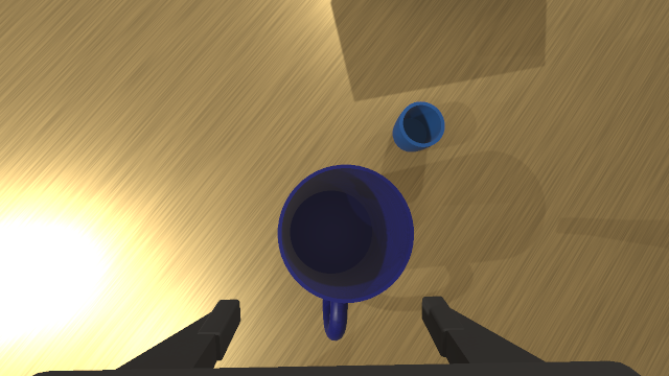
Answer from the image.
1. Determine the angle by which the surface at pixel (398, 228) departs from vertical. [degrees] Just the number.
1
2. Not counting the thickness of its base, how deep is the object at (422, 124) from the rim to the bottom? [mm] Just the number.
26
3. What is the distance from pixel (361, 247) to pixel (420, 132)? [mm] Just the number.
108
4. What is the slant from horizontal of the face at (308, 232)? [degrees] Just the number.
0
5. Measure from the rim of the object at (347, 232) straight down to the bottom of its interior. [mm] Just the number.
87
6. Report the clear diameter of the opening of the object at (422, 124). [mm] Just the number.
30
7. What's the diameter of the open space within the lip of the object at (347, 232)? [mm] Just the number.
69
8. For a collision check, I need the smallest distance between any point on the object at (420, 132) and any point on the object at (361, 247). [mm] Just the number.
53
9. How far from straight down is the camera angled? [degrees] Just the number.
9
